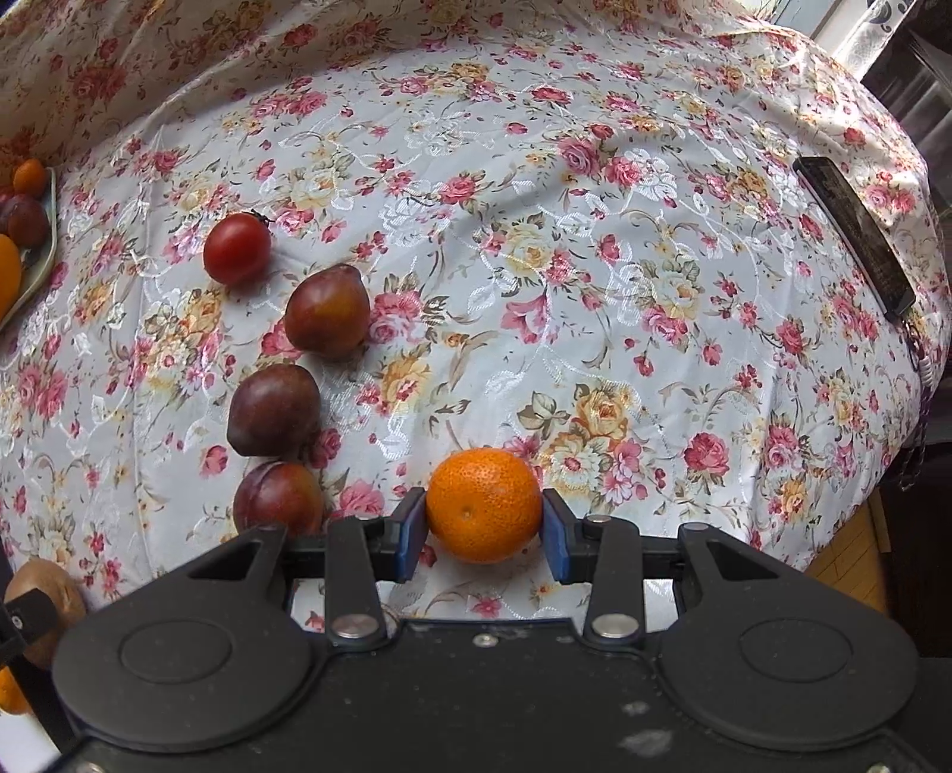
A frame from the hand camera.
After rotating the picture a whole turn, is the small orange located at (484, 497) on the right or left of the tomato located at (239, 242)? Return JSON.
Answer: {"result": "right"}
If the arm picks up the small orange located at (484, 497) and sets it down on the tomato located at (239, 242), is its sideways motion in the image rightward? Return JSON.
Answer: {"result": "no"}
